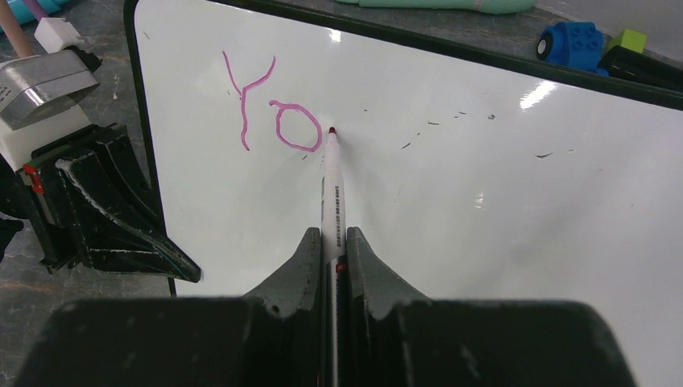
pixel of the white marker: (330, 189)
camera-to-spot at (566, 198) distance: 167 mm
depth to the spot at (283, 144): 196 mm
